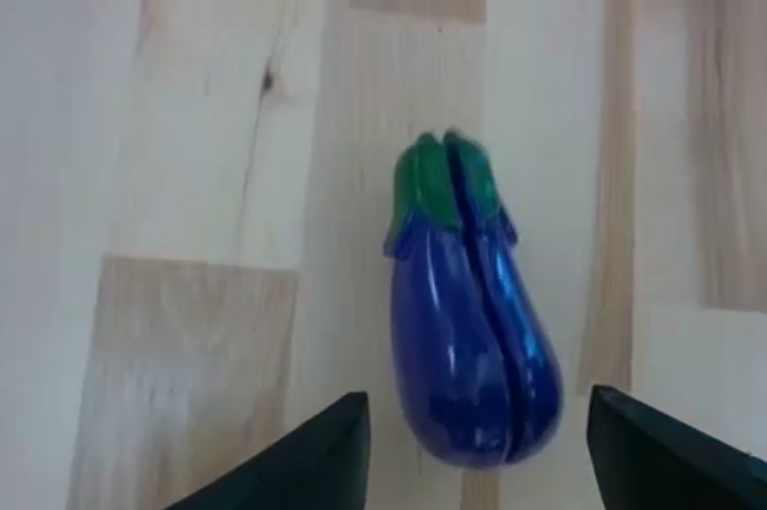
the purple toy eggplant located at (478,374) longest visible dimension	0.071 meters
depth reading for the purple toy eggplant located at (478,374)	0.107 meters
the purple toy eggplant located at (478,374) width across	0.028 meters
